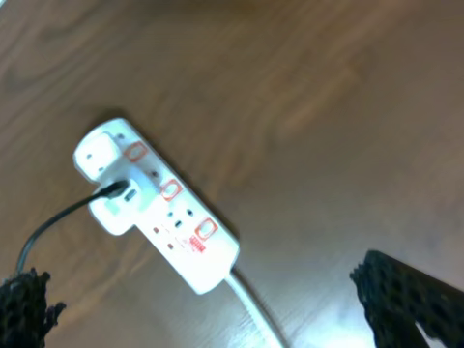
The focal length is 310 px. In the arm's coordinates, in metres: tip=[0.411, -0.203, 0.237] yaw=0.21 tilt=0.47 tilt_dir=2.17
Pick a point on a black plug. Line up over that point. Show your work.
Black plug: at (117, 188)
Where the gripper would land: (234, 206)
Error right in the picture: about -0.105 m
Error up in the picture: about 0.021 m
Picture right, in the arm's axes = (cos(yaw), sin(yaw)) = (cos(0.21), sin(0.21)) = (0.978, 0.208)
Picture up, in the arm's axes = (-sin(yaw), cos(yaw)) = (-0.208, 0.978)
Move = error right * picture right + error up * picture up = -0.105 * (0.978, 0.208) + 0.021 * (-0.208, 0.978) = (-0.107, -0.001) m
Target = tip + move = (0.411, -0.203) + (-0.107, -0.001) = (0.304, -0.204) m
Length of the move = sqrt((-0.107)^2 + (-0.001)^2) = 0.107 m
Lined up before moving (within 0.02 m)? 0.107 >= 0.02, so no
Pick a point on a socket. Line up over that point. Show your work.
Socket: at (164, 217)
Where the gripper would land: (234, 206)
Error right in the picture: about -0.070 m
Error up in the picture: about -0.011 m
Picture right, in the arm's axes = (cos(yaw), sin(yaw)) = (cos(0.21), sin(0.21)) = (0.978, 0.208)
Picture up, in the arm's axes = (-sin(yaw), cos(yaw)) = (-0.208, 0.978)
Move = error right * picture right + error up * picture up = -0.070 * (0.978, 0.208) + (-0.011) * (-0.208, 0.978) = (-0.066, -0.025) m
Target = tip + move = (0.411, -0.203) + (-0.066, -0.025) = (0.345, -0.228) m
Length of the move = sqrt((-0.066)^2 + (-0.025)^2) = 0.071 m
Lined up before moving (within 0.02 m)? 0.071 >= 0.02, so no
